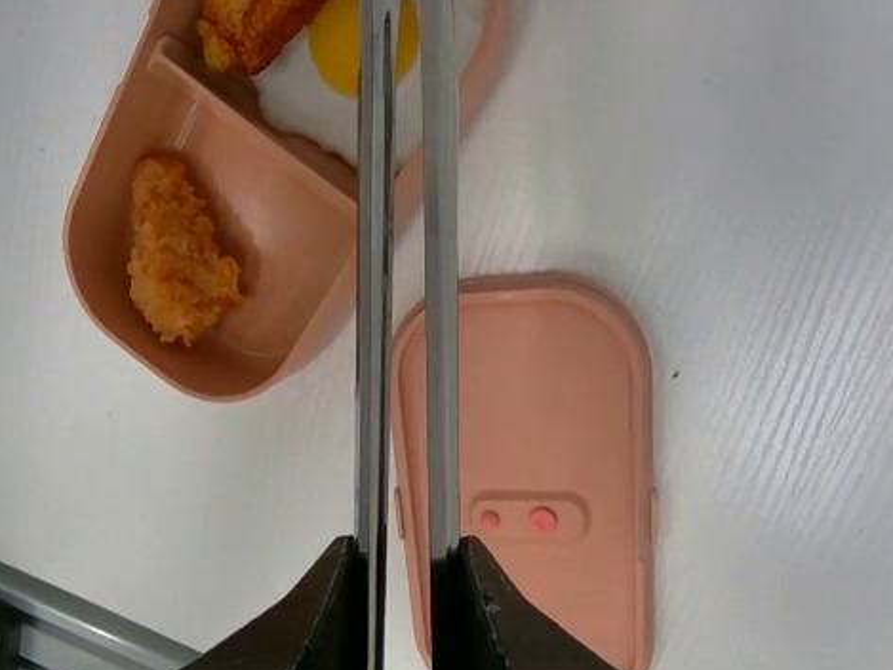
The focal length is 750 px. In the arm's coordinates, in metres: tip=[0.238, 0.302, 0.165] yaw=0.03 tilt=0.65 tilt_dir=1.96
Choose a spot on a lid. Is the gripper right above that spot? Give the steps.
Lid: pixel (553, 356)
Spot straight below the gripper: (509, 396)
Offset right in the picture ≈ 0.016 m
Offset up in the picture ≈ 0.017 m
Picture right, in the arm's axes = (cos(yaw), sin(yaw)) = (cos(0.03), sin(0.03)) = (1.000, 0.030)
Picture up, in the arm's axes = (-sin(yaw), cos(yaw)) = (-0.030, 1.000)
Move = offset right × picture right + offset up × picture up = 0.016 × (1.000, 0.030) + 0.017 × (-0.030, 1.000) = (0.015, 0.017) m
New position = tip + move = (0.238, 0.302) + (0.015, 0.017) = (0.253, 0.319) m
Distance to move = √(0.015² + 0.017²) = 0.023 m
Lined up (within 0.02 m)? 0.023 ≥ 0.02, so no
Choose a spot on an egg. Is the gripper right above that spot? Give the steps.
Egg: pixel (307, 86)
Spot straight below the gripper: (509, 396)
Offset right in the picture ≈ -0.077 m
Offset up in the picture ≈ 0.111 m
Picture right, in the arm's axes = (cos(yaw), sin(yaw)) = (cos(0.03), sin(0.03)) = (1.000, 0.030)
Picture up, in the arm's axes = (-sin(yaw), cos(yaw)) = (-0.030, 1.000)
Move = offset right × picture right + offset up × picture up = -0.077 × (1.000, 0.030) + 0.111 × (-0.030, 1.000) = (-0.080, 0.109) m
New position = tip + move = (0.238, 0.302) + (-0.080, 0.109) = (0.158, 0.411) m
Distance to move = √((-0.080)² + 0.109²) = 0.135 m
Lined up (within 0.02 m)? 0.135 ≥ 0.02, so no
